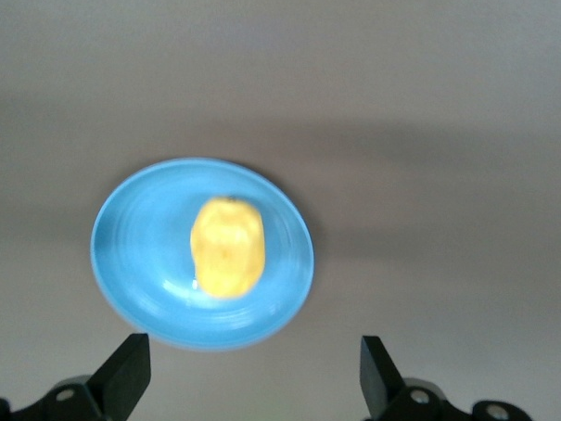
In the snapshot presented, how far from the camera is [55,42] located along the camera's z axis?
10.61 inches

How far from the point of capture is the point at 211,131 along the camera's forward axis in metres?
0.299

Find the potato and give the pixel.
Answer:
(227,247)

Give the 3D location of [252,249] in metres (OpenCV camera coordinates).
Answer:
(-0.022, 0.032, 0.290)

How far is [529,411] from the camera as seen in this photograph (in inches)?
17.17

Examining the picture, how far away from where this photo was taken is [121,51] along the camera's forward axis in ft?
0.896

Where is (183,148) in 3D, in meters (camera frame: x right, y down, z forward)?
(-0.082, -0.052, 0.304)

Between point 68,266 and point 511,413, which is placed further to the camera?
point 68,266

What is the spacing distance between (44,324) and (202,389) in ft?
0.606

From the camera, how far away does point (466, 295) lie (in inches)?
14.49

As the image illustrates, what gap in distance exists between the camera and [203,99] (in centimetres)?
28.8

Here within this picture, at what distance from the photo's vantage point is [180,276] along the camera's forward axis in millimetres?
349

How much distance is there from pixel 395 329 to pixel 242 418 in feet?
0.715

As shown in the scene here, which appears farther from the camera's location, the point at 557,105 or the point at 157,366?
the point at 157,366

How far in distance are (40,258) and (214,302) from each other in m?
0.172

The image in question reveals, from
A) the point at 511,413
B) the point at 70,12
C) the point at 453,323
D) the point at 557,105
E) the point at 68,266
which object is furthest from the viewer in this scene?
the point at 453,323

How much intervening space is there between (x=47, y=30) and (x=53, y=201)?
0.140 m

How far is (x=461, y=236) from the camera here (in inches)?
13.44
